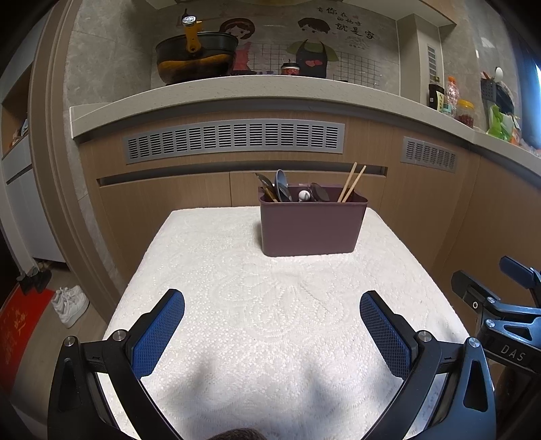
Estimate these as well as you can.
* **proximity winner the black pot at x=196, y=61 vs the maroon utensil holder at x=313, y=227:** maroon utensil holder
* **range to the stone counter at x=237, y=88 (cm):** 38.0
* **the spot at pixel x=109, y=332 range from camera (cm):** 19.9
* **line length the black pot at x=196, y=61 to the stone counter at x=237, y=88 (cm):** 28.5
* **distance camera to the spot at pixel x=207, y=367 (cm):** 19.0
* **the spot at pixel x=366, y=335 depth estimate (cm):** 22.5
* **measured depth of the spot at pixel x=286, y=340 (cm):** 22.8
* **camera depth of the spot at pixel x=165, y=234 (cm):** 42.3
